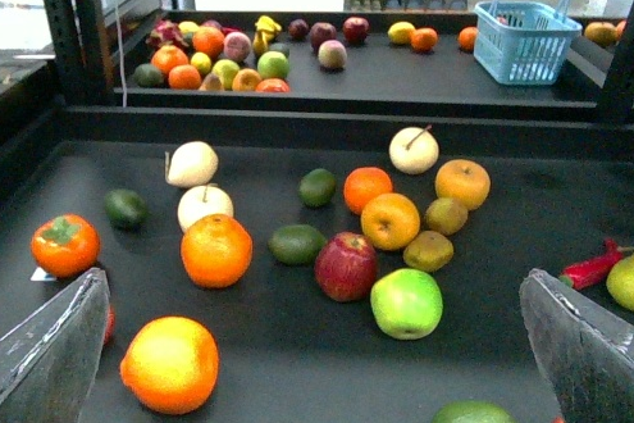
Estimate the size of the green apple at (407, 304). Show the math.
True span: about 8.5 cm
Endpoints: (370, 304), (443, 304)
Span in pixels = 443 - 370 = 73 px
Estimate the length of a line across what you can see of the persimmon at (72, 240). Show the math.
True span: about 8.4 cm
Endpoints: (39, 264), (93, 227)
Span in pixels = sqrt((93 - 39)^2 + (264 - 227)^2) = 65 px
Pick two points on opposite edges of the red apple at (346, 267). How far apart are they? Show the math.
True span: about 8.8 cm
Endpoints: (331, 297), (362, 236)
Span in pixels = sqrt((362 - 331)^2 + (297 - 236)^2) = 68 px
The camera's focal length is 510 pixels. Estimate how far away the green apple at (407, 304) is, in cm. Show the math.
Distance = focal length * true span / span in pixels = 510 * 8.5 / 73 = 59.4 cm
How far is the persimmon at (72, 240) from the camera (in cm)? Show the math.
Distance = focal length * true span / span in pixels = 510 * 8.4 / 65 = 65.9 cm
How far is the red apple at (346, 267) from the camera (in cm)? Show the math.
Distance = focal length * true span / span in pixels = 510 * 8.8 / 68 = 66.0 cm
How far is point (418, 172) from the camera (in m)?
0.959
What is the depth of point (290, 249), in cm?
72.3
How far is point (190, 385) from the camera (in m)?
0.498
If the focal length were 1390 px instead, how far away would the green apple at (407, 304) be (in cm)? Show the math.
Distance = focal length * true span / span in pixels = 1390 * 8.5 / 73 = 161.8 cm
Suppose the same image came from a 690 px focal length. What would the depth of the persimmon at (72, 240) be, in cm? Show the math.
Distance = focal length * true span / span in pixels = 690 * 8.4 / 65 = 89.2 cm
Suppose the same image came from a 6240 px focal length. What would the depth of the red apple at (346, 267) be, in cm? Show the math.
Distance = focal length * true span / span in pixels = 6240 * 8.8 / 68 = 807.5 cm
